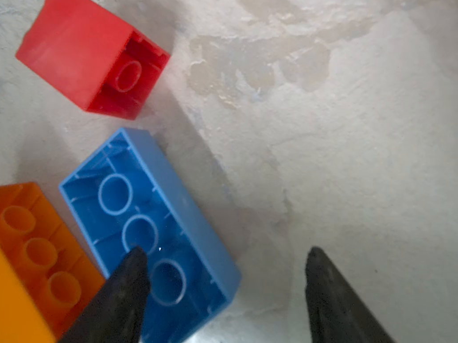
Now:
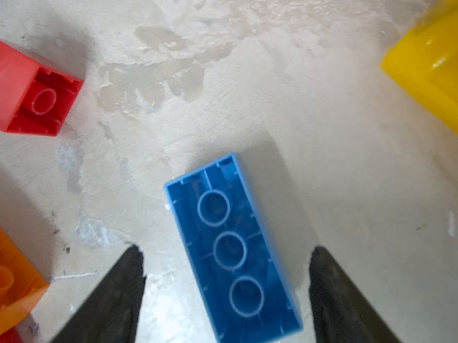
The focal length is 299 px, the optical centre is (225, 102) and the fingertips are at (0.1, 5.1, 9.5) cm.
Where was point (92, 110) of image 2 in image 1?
[179, 92]
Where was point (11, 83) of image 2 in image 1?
[96, 50]
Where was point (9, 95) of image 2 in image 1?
[93, 65]
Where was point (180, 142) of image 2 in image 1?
[294, 143]
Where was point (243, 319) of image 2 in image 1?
out of view
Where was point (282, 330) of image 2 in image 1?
out of view
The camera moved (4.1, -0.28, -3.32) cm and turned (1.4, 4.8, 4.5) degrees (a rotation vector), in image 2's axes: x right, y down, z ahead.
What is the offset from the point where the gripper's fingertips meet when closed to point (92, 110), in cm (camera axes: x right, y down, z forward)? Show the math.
Match in image 1: (179, 92)
Lens distortion: small
With the camera's turn undone = (179, 92) rotated by (-1.4, -4.8, -4.5) degrees = (153, 104)
Parallax in x = 153 - 92 = 61 px
Pixels from centre = 153 - 225 = -72 px
Depth = (focal length · move right - pixels from centre · move ahead) / parallax = (299 · 4.1 - (-72) · (-3.32)) / 61 = (1225.9 - 239.04) / 61 = 986.86 / 61 = 16.2 cm
Right of the camera = (x - centre x) · depth / focal length = (92 - 225) · 16.2 / 299 = -7.2 cm
Down from the camera = (y - centre y) · depth / focal length = (110 - 102) · 16.2 / 299 = 0.4 cm
From the fingertips = (right, down, depth) - fingertips = (-7.2, 0.4, 16.2) - (0.1, 5.1, 9.5) = (-7.3, -4.7, 6.7) cm
Between the fingers? no
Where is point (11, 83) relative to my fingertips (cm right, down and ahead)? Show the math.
Match in image 1: (96, 50)
Lens distortion: small
With the camera's turn undone = (96, 50) rotated by (-1.4, -4.8, -4.5) degrees = (62, 67)
Parallax in x = 62 - 11 = 51 px
Pixels from centre = 62 - 225 = -163 px
Depth = (focal length · move right - pixels from centre · move ahead) / parallax = (299 · 4.1 - (-163) · (-3.32)) / 51 = (1225.9 - 541.16) / 51 = 684.74 / 51 = 13.4 cm
Right of the camera = (x - centre x) · depth / focal length = (11 - 225) · 13.4 / 299 = -9.6 cm
Down from the camera = (y - centre y) · depth / focal length = (83 - 102) · 13.4 / 299 = -0.9 cm
From the fingertips = (right, down, depth) - fingertips = (-9.6, -0.9, 13.4) - (0.1, 5.1, 9.5) = (-9.7, -6.0, 3.9) cm
Between the fingers? no
